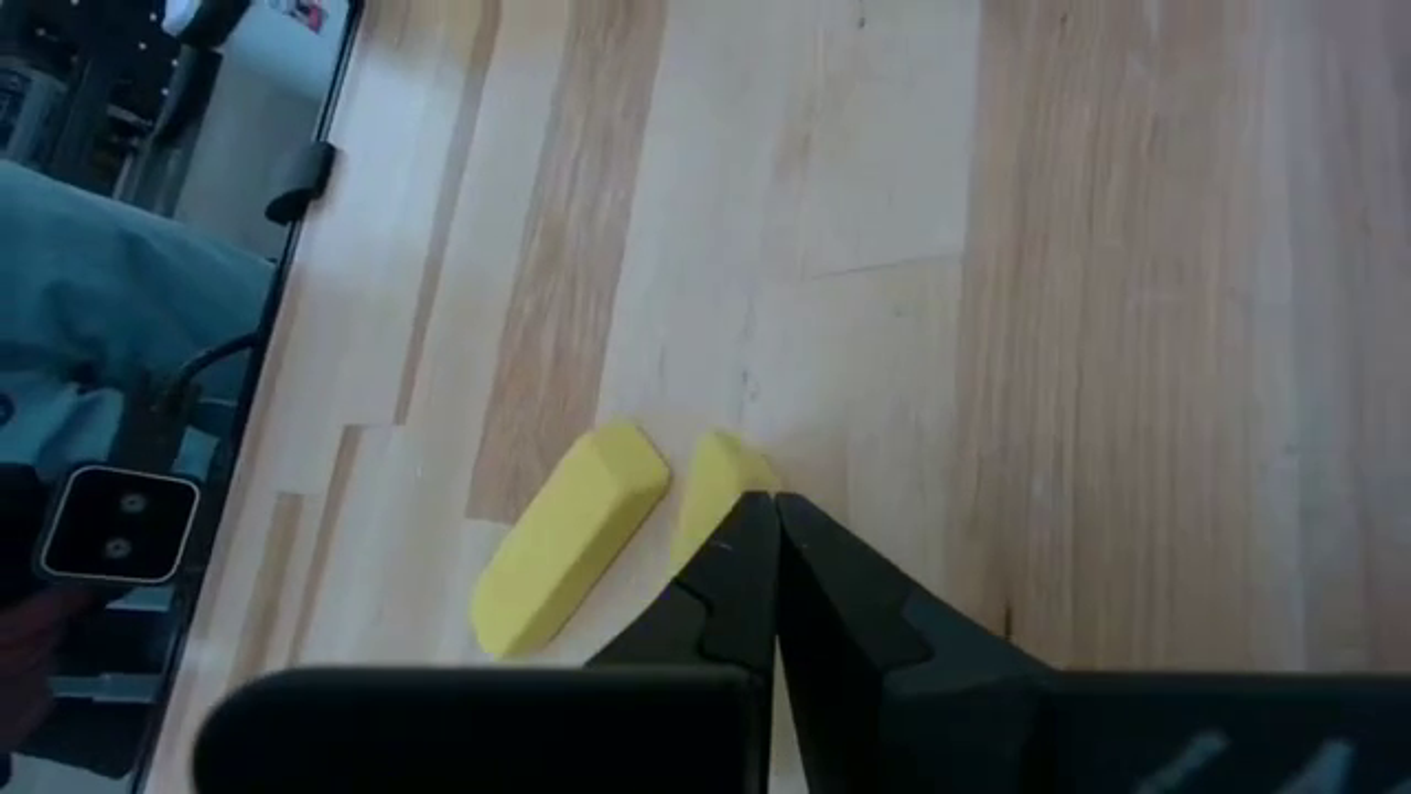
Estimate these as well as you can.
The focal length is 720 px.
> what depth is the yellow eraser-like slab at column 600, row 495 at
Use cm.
Looks like 14.9 cm.
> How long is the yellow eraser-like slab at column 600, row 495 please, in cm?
It's 6.1 cm long.
